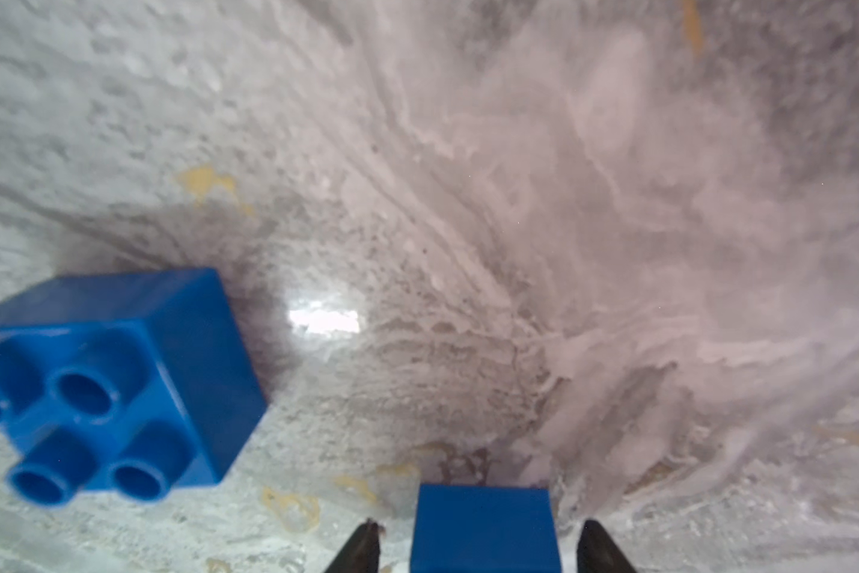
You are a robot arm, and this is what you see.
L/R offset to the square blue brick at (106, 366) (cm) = 5.1 to the left
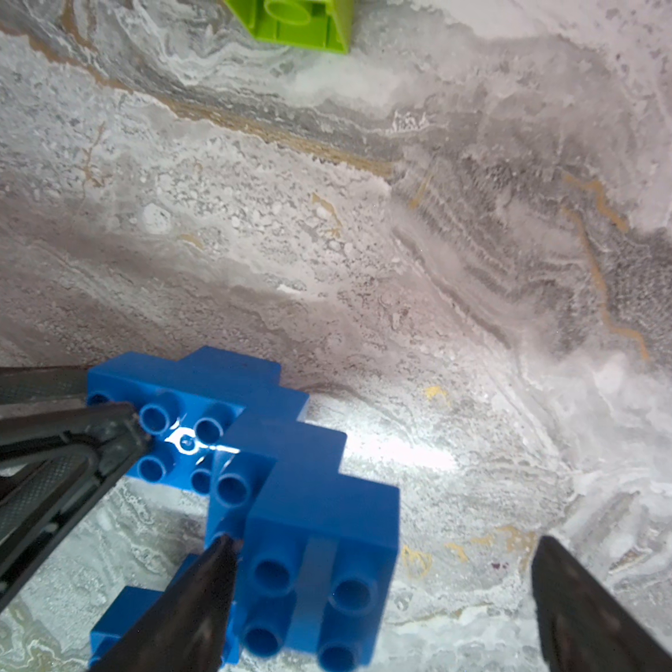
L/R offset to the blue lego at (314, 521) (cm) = 1.3 to the left
